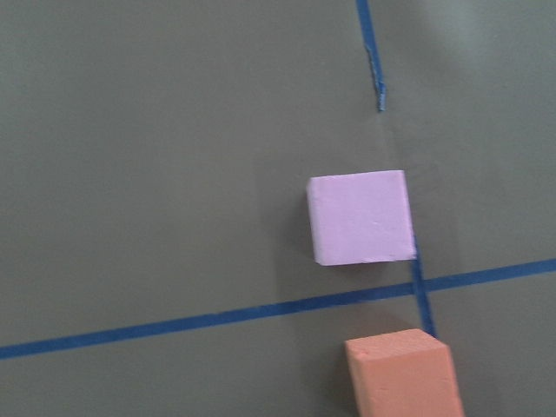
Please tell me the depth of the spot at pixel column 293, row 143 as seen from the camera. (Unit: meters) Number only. 0.327
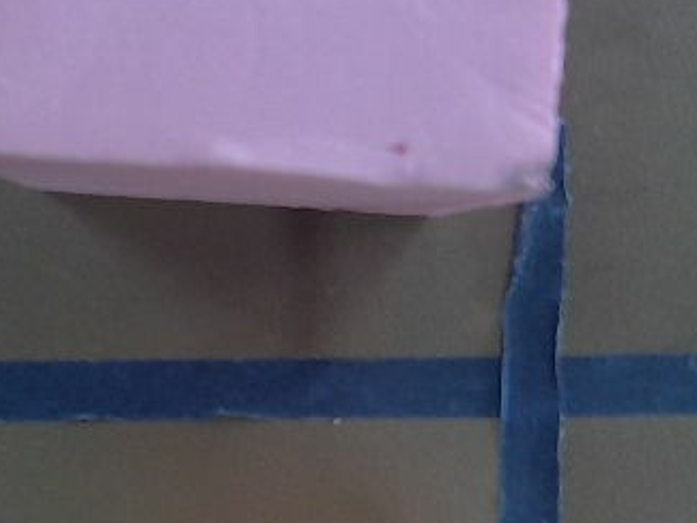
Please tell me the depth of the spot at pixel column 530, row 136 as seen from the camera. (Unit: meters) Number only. 0.102
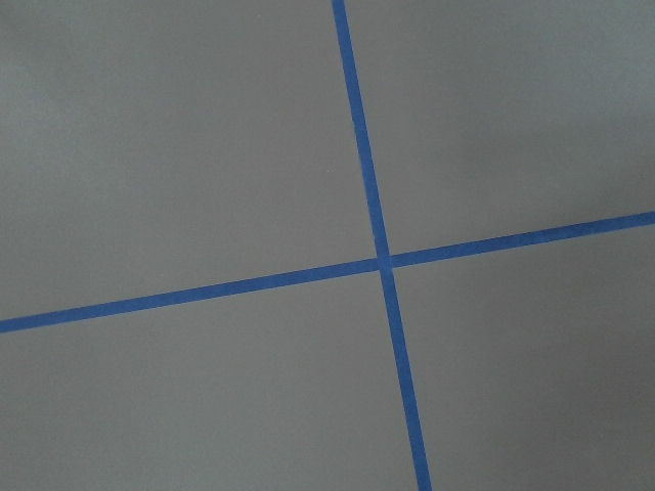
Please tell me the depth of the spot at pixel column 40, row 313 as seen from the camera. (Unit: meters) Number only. 0.379
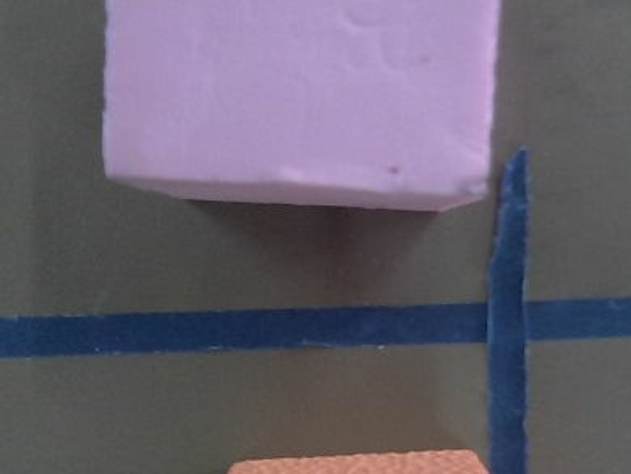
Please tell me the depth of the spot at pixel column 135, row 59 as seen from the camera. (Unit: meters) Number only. 0.124
